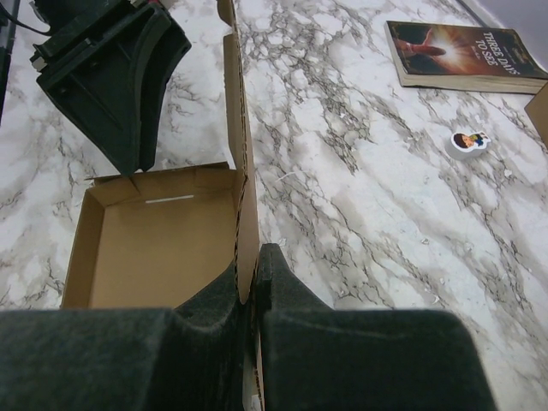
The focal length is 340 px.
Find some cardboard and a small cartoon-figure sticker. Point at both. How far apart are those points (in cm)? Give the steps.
Cardboard: at (158, 235), depth: about 31.0 cm
Small cartoon-figure sticker: at (465, 145), depth: about 38.8 cm
Difference across the image: about 34.2 cm
Depth difference = 38.8 - 31.0 = 7.8 cm
Total distance = sqrt(difference across the image^2 + depth difference^2) = sqrt(34.2^2 + 7.8^2) = 35.1 cm
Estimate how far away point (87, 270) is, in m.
0.278
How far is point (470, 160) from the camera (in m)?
0.398
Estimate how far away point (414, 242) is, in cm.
33.8
